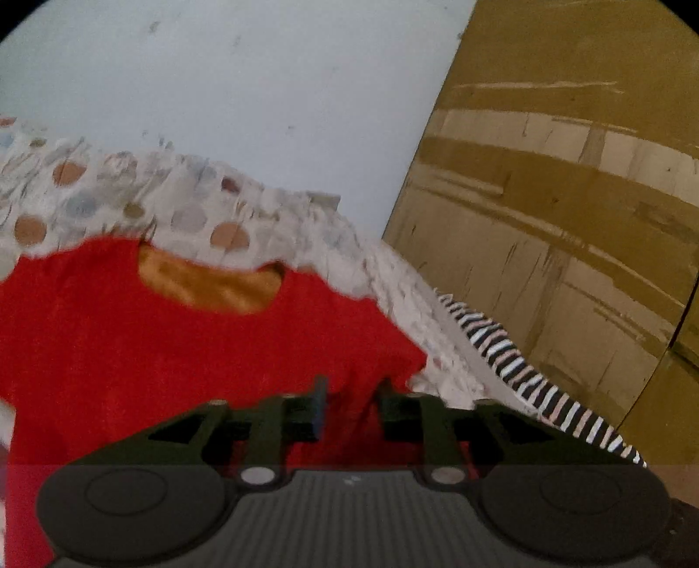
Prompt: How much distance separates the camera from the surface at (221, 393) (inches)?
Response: roughly 7.7 inches

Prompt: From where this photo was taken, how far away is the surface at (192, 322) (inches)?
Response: roughly 9.9 inches

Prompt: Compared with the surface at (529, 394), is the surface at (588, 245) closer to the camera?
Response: no

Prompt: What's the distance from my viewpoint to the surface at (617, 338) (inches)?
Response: roughly 23.9 inches

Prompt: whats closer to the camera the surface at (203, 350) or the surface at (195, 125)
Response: the surface at (203, 350)

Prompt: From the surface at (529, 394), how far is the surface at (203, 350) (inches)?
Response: roughly 21.1 inches

